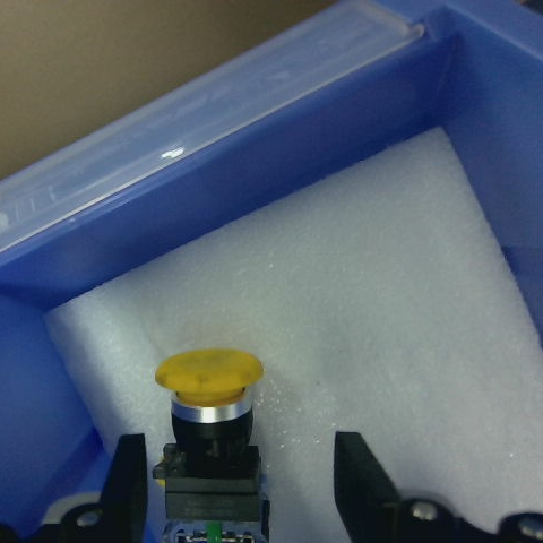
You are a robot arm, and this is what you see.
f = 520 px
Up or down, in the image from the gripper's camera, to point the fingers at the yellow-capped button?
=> up
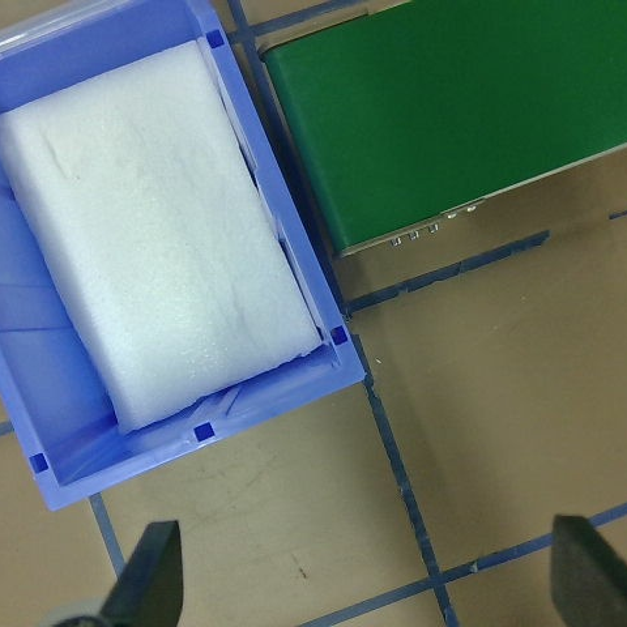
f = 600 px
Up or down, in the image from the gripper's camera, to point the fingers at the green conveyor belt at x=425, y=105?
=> up
